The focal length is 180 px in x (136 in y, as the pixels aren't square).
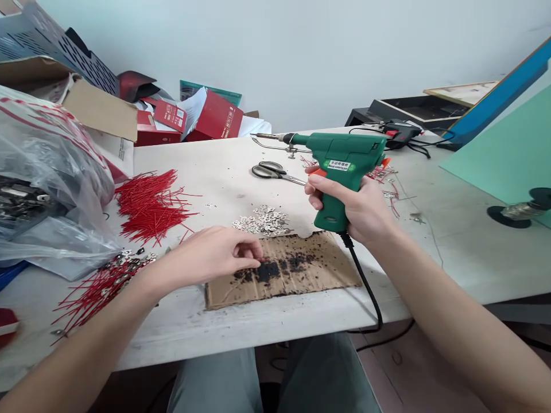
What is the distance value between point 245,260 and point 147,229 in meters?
0.202

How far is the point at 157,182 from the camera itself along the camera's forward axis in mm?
369

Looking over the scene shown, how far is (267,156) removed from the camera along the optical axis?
476 millimetres

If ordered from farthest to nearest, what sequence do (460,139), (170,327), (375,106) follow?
(375,106) > (460,139) > (170,327)

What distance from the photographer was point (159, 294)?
0.159 metres

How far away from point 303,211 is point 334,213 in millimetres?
108

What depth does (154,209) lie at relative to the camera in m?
0.320

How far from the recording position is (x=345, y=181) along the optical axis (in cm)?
23.4

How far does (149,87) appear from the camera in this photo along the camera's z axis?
764mm

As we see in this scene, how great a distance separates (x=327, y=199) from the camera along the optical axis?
0.809 feet

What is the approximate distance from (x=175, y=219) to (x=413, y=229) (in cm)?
41.8

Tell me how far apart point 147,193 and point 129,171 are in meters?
0.113

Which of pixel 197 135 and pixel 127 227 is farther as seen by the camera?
pixel 197 135

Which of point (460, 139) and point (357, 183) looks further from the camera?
point (460, 139)

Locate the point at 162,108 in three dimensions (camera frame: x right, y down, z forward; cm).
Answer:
(-50.9, -59.1, 77.4)

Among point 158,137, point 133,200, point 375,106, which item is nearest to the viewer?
point 133,200

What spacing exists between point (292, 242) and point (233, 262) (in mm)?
118

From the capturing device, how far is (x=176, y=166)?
42.8 cm

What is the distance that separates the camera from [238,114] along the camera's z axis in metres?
0.998

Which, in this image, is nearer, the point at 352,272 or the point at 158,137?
the point at 352,272

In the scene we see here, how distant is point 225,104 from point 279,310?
114.7 cm

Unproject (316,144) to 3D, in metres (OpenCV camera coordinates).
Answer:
(0.050, -0.104, 0.241)

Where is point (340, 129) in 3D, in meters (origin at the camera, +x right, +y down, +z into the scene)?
(0.185, -0.298, 0.566)
